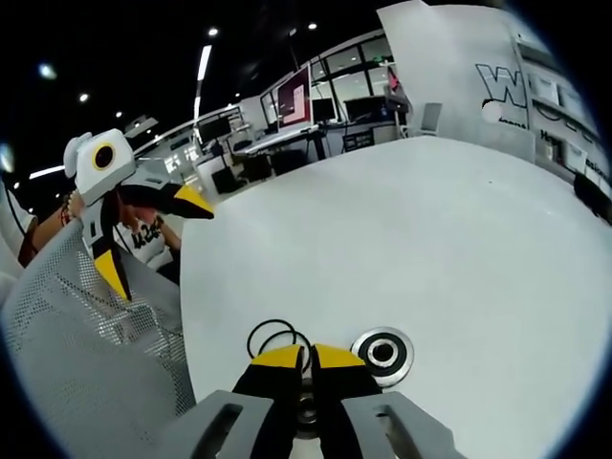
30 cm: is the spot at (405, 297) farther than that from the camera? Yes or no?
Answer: no
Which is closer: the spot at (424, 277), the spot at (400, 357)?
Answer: spot at (400, 357)
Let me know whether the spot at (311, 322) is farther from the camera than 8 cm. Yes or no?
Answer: yes
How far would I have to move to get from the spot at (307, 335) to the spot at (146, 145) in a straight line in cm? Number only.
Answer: 605
